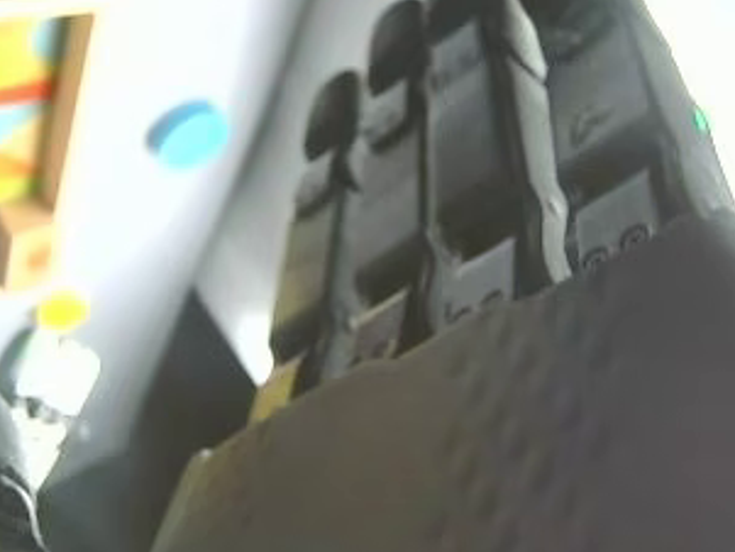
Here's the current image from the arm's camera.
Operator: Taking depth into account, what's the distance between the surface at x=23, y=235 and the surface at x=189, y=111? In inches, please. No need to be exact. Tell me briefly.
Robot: Straight-line distance, the surface at x=23, y=235 to the surface at x=189, y=111: 5 in.
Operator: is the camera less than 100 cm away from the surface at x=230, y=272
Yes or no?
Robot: yes
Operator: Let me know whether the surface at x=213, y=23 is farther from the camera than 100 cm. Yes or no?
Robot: no
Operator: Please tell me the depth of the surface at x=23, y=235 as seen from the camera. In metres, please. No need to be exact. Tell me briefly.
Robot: The surface at x=23, y=235 sits 0.43 m from the camera.
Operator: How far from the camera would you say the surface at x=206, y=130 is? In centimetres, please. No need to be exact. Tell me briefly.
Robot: The estimated depth of the surface at x=206, y=130 from the camera is 53 cm.
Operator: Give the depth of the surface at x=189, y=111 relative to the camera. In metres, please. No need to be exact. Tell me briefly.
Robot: Along the camera's viewing axis, the surface at x=189, y=111 is 0.51 m out.
